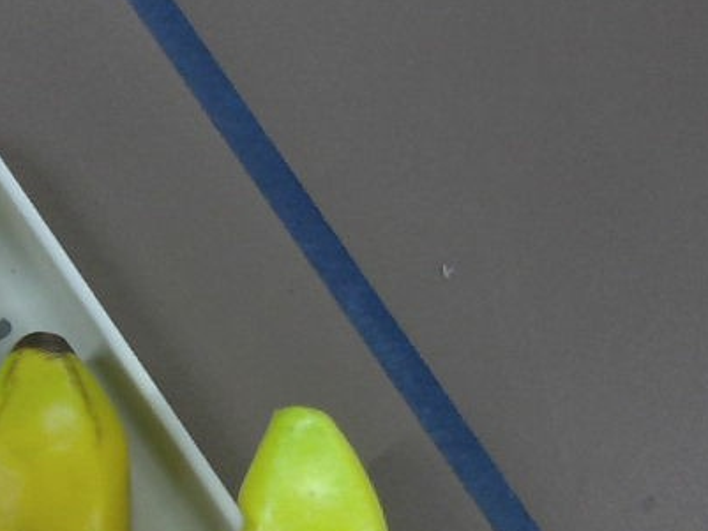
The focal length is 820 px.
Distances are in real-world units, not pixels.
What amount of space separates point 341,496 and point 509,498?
66mm

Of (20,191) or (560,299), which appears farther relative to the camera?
(560,299)

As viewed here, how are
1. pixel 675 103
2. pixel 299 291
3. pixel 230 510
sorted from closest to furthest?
pixel 230 510, pixel 299 291, pixel 675 103

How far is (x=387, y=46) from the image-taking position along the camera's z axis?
221mm

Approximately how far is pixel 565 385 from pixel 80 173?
0.435 feet

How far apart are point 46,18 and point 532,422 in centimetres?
15.8

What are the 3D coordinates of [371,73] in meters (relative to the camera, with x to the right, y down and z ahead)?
(0.004, -0.050, 0.218)

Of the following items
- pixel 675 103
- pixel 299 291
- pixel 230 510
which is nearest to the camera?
pixel 230 510

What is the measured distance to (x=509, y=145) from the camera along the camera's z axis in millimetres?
223

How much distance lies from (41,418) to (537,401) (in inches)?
4.78

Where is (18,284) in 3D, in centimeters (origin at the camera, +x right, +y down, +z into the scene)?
(-7.8, 0.4, 18.6)

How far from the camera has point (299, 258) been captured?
0.20 metres

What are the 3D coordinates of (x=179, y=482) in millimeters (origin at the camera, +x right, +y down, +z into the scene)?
(-40, 50, 184)

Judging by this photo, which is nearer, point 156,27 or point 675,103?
point 156,27

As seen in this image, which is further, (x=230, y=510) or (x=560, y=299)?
(x=560, y=299)

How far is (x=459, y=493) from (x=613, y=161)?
98mm

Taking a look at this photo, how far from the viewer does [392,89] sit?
21.9 cm

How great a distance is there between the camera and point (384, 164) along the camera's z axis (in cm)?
21.4

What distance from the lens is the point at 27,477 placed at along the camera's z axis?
0.15 m

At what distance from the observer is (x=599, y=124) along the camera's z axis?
230mm

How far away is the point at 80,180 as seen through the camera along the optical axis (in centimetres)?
19.6

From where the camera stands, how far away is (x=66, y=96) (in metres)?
0.20

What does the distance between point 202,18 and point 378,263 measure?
0.08 meters
